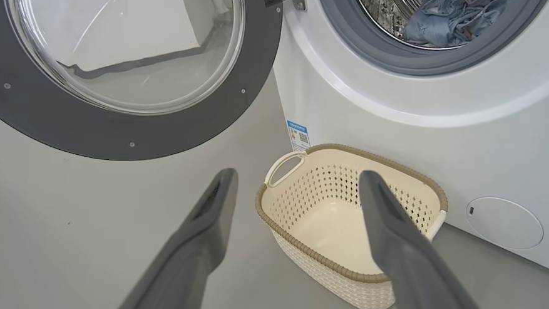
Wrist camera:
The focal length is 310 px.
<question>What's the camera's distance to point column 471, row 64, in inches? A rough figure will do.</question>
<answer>14in</answer>
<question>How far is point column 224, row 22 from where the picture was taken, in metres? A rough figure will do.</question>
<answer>0.44m</answer>
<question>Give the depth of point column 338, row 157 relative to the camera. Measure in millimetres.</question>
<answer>597mm</answer>
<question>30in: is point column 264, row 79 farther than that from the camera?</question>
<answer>No</answer>
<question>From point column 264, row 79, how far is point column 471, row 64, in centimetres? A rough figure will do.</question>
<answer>31cm</answer>
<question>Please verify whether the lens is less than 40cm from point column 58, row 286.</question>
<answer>No</answer>
